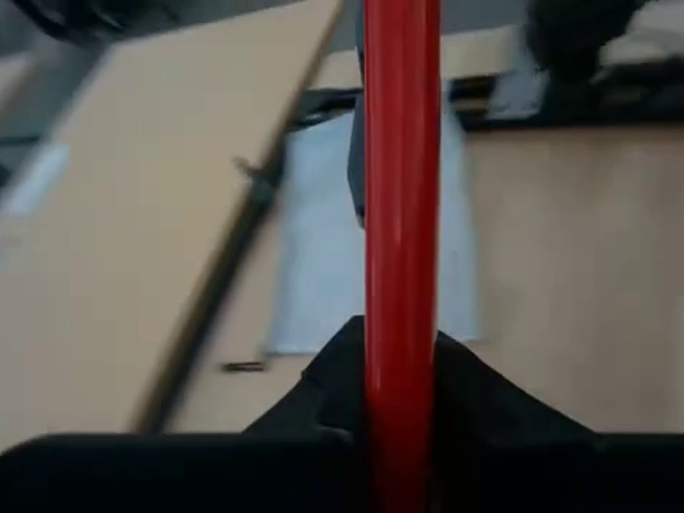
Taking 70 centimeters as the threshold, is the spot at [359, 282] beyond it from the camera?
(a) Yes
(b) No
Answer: (b) No
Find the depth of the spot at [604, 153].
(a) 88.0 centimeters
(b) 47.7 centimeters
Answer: (b) 47.7 centimeters
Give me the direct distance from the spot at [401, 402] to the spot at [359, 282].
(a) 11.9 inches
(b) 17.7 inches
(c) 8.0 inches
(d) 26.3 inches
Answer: (b) 17.7 inches
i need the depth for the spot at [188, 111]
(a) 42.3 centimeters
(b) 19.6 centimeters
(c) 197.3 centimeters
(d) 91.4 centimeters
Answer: (d) 91.4 centimeters
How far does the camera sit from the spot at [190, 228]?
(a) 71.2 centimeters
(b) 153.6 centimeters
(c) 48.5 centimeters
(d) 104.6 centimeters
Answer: (a) 71.2 centimeters
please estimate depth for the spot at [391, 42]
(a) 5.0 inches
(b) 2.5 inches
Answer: (b) 2.5 inches
